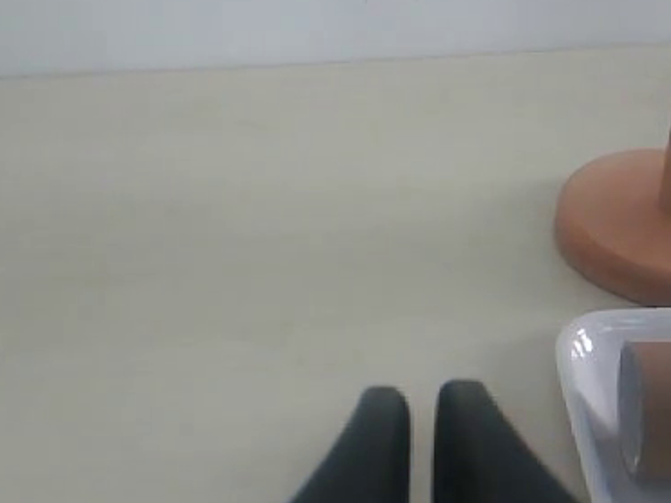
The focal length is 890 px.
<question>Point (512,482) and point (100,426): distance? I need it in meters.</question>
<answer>Roughly 0.314 m in a straight line.</answer>
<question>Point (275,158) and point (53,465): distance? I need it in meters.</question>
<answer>Roughly 0.254 m in a straight line.</answer>
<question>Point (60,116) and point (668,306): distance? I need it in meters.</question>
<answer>Roughly 0.423 m in a straight line.</answer>
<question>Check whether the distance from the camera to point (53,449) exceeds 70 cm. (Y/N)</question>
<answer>N</answer>
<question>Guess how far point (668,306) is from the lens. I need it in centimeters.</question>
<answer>Approximately 40.6 cm.</answer>
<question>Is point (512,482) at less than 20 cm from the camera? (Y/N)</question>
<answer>Y</answer>
